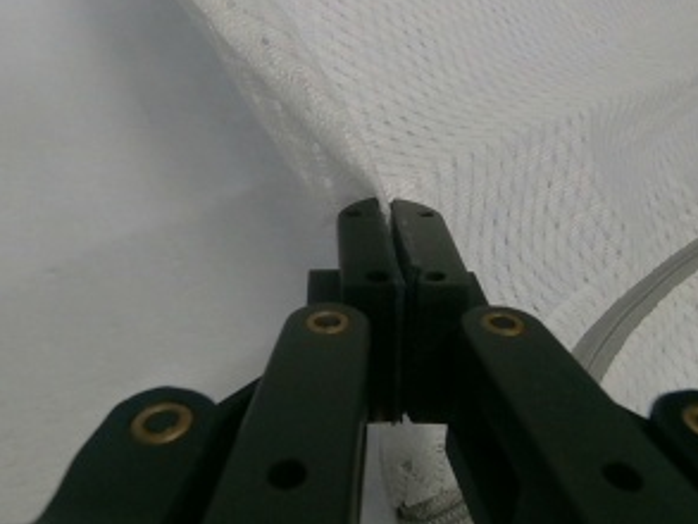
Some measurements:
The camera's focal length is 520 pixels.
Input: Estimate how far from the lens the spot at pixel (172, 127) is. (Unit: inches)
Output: From where the picture was taken, the spot at pixel (172, 127) is about 5.9 in away.
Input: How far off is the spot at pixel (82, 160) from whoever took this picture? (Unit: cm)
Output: From the lens, the spot at pixel (82, 160) is about 13.6 cm away.
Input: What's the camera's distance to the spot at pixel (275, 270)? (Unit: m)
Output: The spot at pixel (275, 270) lies at roughly 0.141 m from the camera.
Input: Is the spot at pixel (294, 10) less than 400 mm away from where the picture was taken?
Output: yes
